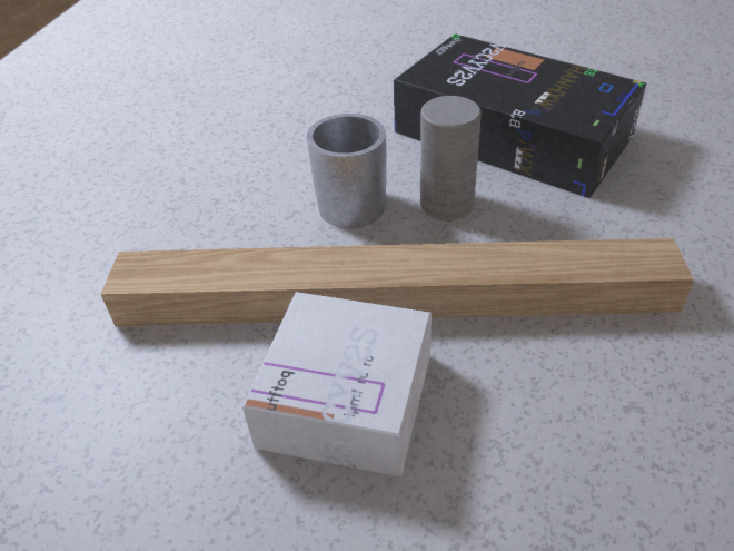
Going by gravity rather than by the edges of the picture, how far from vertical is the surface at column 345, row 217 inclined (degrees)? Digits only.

4

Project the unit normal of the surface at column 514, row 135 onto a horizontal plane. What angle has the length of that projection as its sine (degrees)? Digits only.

90

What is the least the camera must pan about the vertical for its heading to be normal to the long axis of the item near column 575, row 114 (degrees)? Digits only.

35

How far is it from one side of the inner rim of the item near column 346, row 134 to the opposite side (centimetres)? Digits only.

3.9

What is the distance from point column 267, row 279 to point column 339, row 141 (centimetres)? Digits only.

11.2

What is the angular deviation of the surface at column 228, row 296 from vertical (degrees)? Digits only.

2

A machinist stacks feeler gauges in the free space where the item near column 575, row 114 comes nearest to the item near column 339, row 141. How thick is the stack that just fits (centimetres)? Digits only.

6.3

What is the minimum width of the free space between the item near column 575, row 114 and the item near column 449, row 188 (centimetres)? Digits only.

3.5

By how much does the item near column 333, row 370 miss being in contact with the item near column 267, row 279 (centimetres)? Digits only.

0.9

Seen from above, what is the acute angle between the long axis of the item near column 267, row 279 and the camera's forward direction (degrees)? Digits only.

86

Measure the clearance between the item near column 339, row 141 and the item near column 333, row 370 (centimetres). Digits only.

8.4

